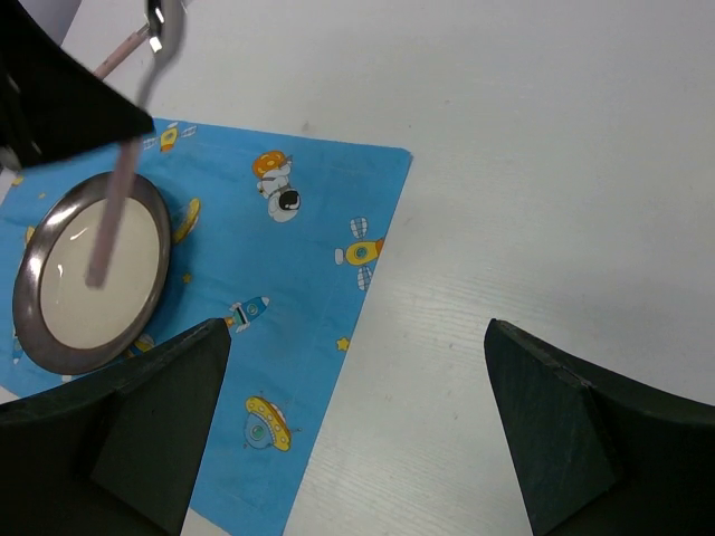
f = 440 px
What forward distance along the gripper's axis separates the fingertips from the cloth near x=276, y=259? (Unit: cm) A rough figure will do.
19
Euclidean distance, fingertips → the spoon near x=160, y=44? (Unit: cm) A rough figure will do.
22
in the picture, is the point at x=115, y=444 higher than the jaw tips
no
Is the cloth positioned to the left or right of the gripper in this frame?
left
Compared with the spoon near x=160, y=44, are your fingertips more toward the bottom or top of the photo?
bottom
